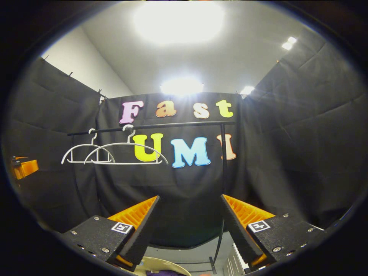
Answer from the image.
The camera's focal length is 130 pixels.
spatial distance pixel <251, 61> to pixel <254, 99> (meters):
1.92
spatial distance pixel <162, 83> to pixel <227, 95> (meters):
2.29
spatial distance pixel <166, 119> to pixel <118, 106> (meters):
0.65
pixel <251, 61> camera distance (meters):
1.96
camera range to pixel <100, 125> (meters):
1.17
